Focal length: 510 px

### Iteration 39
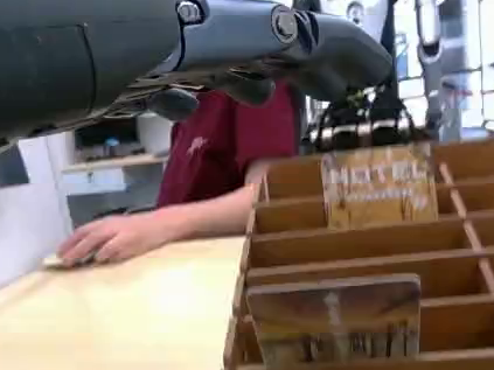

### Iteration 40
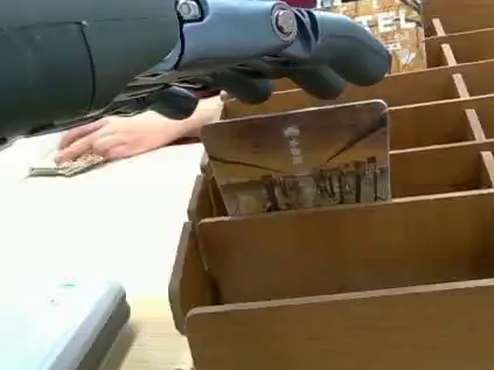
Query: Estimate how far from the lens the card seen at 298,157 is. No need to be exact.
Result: 0.14 meters
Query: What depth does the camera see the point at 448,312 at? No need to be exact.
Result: 0.11 meters
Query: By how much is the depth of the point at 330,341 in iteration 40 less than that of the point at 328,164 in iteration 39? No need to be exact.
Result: 0.12 meters
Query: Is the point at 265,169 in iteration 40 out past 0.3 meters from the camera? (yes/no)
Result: No
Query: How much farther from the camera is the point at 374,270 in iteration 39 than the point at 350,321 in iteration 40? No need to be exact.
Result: 0.07 meters
